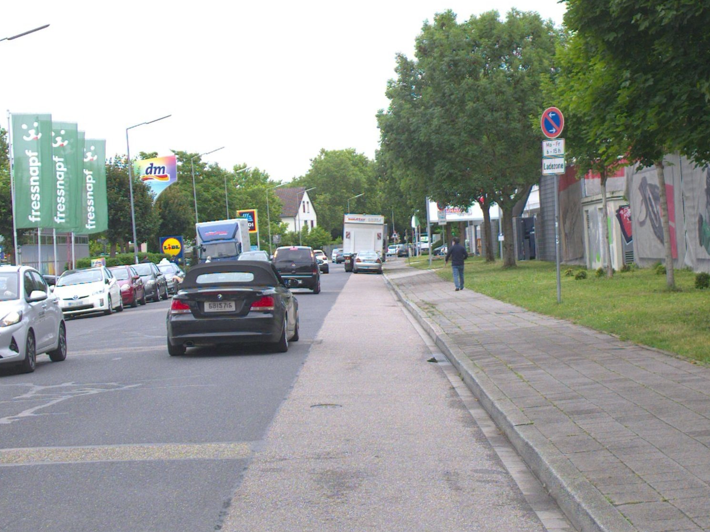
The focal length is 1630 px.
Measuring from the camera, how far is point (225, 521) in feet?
29.4

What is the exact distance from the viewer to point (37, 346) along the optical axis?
2186 cm

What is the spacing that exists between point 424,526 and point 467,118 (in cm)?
5708

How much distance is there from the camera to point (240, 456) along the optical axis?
11796 mm

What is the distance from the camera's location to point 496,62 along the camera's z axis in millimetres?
62521

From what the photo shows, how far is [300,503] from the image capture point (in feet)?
31.4

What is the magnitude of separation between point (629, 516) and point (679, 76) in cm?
1312

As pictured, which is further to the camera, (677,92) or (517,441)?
(677,92)

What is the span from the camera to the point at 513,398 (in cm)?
1469

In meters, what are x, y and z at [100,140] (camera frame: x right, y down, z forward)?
(-10.08, -4.93, 64.41)

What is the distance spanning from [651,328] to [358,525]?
13.4 metres

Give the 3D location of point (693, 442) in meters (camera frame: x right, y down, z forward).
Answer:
(2.26, 1.17, 10.91)

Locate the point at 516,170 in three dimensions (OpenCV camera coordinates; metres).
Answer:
(6.40, -3.76, 64.73)

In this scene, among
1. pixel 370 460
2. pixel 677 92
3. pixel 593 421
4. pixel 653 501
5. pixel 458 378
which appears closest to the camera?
pixel 653 501

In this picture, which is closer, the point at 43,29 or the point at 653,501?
the point at 653,501

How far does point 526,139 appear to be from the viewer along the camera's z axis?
2432 inches

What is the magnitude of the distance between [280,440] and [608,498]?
14.2 feet

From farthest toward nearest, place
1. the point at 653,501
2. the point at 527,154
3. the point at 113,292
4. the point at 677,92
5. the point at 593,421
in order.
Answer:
the point at 527,154 → the point at 113,292 → the point at 677,92 → the point at 593,421 → the point at 653,501

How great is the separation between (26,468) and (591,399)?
16.7 ft

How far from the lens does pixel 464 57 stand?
6266cm

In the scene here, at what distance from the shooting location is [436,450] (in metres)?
12.3

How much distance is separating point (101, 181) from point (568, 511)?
195 feet

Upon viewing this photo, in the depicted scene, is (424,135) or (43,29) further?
(424,135)
